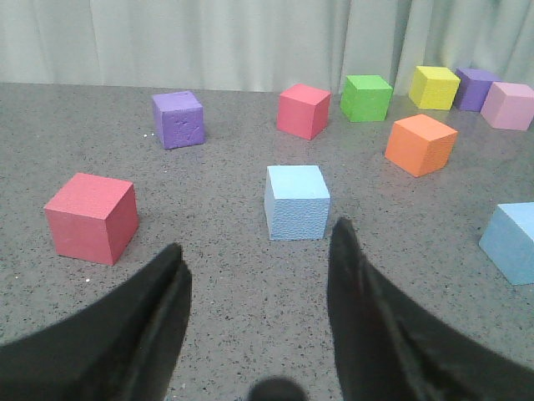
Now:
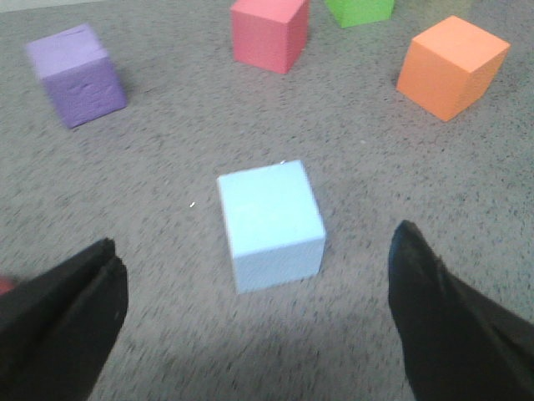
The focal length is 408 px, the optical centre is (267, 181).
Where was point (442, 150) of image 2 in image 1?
[412, 191]
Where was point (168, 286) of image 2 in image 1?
[225, 232]
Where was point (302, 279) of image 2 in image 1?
[312, 239]
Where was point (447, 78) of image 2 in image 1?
[415, 145]
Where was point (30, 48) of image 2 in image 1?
[155, 97]
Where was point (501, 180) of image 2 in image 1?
[451, 210]
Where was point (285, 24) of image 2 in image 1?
[313, 106]
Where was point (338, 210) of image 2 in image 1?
[339, 211]
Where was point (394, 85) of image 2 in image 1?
[383, 154]
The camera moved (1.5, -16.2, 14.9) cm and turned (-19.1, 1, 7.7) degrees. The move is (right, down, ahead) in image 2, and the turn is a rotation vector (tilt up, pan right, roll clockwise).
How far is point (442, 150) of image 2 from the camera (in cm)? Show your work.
Same point in image 1: (412, 191)
Lens distortion: small
Corrected for the turn = (412, 191) rotated by (19.1, -1, -7.7) degrees = (403, 31)
Shift in y = 31 - 150 = -119 px
Pixels from centre = 31 - 181 = -150 px
Depth = (focal length × move down - pixels from centre × move ahead) / shift = (408 × (-16.2) - (-150) × 14.9) / (-119) = (-6609.6 - (-2235)) / (-119) = -4374.6 / (-119) = 36.8 cm
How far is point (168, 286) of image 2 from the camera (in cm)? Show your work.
Same point in image 1: (225, 232)
Lens distortion: small
Corrected for the turn = (225, 232) rotated by (19.1, -1, -7.7) degrees = (215, 101)
Shift in y = 101 - 286 = -185 px
Pixels from centre = 101 - 181 = -80 px
Depth = (focal length × move down - pixels from centre × move ahead) / shift = (408 × (-16.2) - (-80) × 14.9) / (-185) = (-6609.6 - (-1192)) / (-185) = -5417.6 / (-185) = 29.3 cm
